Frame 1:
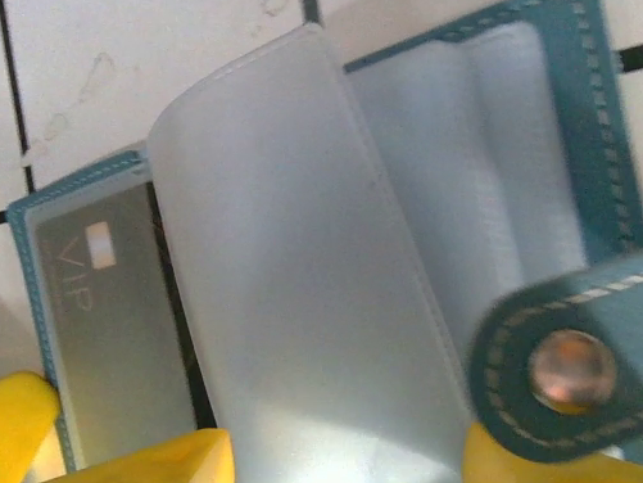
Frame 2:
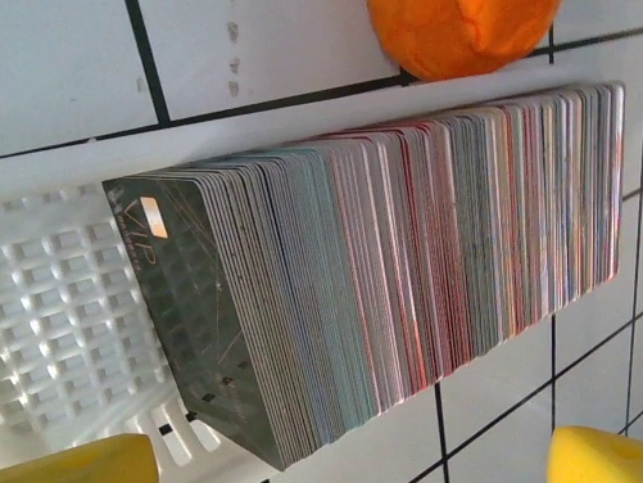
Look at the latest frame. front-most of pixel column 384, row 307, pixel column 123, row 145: pixel column 123, row 145
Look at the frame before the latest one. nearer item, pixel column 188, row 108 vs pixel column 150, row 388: pixel column 188, row 108
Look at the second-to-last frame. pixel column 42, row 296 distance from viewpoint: 14.4 cm
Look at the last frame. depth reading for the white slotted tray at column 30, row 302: 14.8 cm
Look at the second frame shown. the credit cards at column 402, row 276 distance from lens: 14.8 cm
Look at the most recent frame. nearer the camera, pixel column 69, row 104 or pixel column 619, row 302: pixel column 69, row 104
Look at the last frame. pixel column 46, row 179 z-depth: 10.9 cm
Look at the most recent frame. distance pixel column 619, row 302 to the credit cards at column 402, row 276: 27.5 cm
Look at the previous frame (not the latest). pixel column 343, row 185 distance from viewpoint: 8.5 cm
